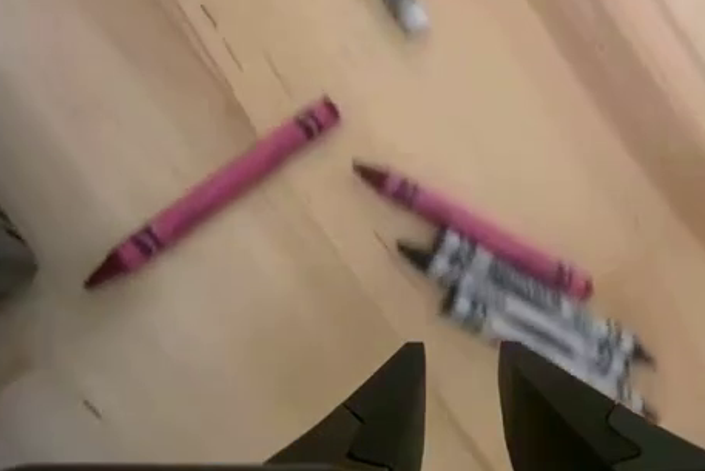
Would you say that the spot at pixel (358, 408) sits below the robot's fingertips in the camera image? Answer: Yes.
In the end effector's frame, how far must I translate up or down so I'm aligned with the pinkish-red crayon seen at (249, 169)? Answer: Up by 3.1 cm.
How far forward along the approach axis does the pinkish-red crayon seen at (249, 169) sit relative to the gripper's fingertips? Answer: ~6.1 cm.
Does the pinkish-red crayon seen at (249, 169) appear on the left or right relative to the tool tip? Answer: Left.
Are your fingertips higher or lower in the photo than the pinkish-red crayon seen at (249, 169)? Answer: Lower.
